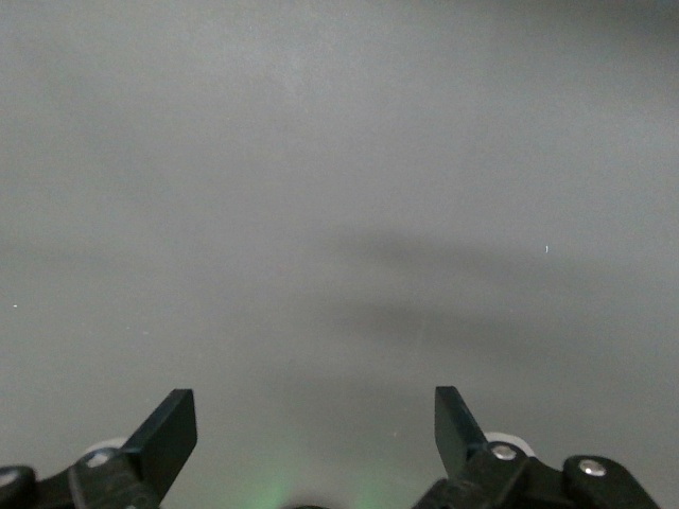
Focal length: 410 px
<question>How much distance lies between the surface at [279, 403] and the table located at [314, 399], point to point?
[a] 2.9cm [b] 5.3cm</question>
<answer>b</answer>
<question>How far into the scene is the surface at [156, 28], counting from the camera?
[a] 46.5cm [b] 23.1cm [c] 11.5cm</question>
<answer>a</answer>
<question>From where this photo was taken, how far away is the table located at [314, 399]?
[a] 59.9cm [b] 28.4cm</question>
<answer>a</answer>
